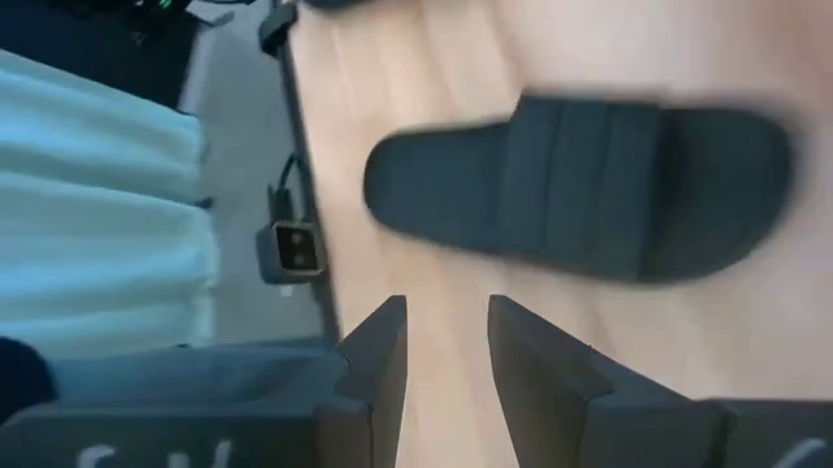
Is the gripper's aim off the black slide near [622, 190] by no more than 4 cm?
No
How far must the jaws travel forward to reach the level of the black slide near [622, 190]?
9.4 cm
